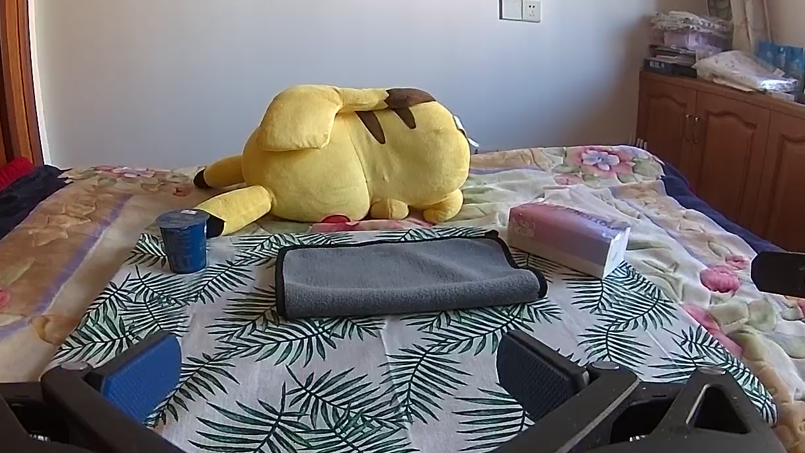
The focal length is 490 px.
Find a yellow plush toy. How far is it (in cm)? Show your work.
Location: (350, 152)
Edges: (328, 86), (335, 214)
Span in pixels = sqrt((335 - 328)**2 + (214 - 86)**2) = 128 px
True span ~ 20.8 cm
Depth = focal length * true span / span in pixels = 490 * 20.8 / 128 = 79.6 cm
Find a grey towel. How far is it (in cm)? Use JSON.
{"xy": [383, 277], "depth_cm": 54.1}
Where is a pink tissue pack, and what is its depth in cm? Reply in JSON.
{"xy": [581, 241], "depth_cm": 55.5}
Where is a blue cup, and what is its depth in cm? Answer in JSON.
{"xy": [181, 229], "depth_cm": 55.5}
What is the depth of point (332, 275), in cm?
55.2
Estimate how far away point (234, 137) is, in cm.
176.9
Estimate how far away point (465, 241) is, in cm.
63.8
